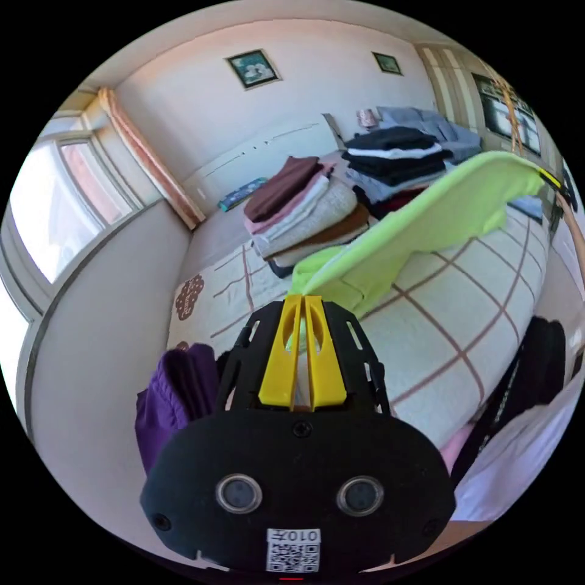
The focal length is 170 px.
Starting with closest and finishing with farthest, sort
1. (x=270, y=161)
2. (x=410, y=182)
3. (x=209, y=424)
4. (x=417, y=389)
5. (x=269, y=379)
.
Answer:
1. (x=209, y=424)
2. (x=269, y=379)
3. (x=417, y=389)
4. (x=410, y=182)
5. (x=270, y=161)

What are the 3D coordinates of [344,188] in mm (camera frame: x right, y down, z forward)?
(167, -357, 477)

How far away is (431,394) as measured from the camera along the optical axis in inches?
10.36

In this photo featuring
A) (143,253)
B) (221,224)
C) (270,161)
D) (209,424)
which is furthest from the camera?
(270,161)

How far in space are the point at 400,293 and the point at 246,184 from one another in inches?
93.97

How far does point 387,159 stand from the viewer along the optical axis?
422 mm

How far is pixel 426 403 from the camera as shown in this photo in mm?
258

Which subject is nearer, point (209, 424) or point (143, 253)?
point (209, 424)

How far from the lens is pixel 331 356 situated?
0.255ft

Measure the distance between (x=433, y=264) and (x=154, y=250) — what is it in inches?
67.49

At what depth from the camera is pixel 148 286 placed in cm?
86.7

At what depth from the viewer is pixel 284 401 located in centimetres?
6.0

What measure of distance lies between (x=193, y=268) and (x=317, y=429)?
136.2cm

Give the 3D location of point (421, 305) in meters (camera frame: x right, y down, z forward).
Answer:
(0.349, 0.020, 0.389)

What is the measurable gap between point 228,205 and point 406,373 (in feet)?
7.107

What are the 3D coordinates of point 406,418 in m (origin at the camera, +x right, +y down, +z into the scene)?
(0.241, 0.256, 0.260)

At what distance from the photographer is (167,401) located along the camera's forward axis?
0.674 ft

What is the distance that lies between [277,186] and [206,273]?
28.45 inches

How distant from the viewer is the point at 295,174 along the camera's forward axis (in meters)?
0.475

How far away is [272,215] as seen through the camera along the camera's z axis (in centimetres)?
48.5

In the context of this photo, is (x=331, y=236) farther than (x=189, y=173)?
No

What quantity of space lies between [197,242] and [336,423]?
6.100ft

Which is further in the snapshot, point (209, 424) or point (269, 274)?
point (269, 274)
